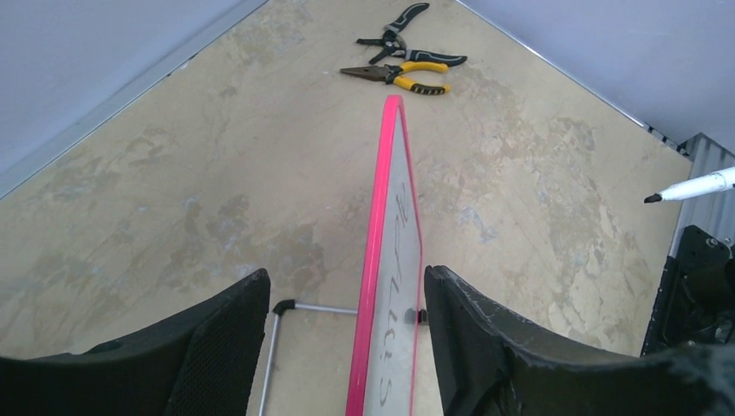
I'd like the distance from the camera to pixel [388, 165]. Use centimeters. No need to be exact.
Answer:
17 centimeters
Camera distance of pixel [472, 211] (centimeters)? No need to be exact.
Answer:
50 centimeters
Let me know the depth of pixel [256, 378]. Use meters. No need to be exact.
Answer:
0.38 meters
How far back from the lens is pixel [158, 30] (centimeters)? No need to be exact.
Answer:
47 centimeters
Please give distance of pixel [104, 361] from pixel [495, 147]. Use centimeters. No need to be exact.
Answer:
55 centimeters
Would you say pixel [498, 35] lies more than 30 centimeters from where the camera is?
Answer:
Yes
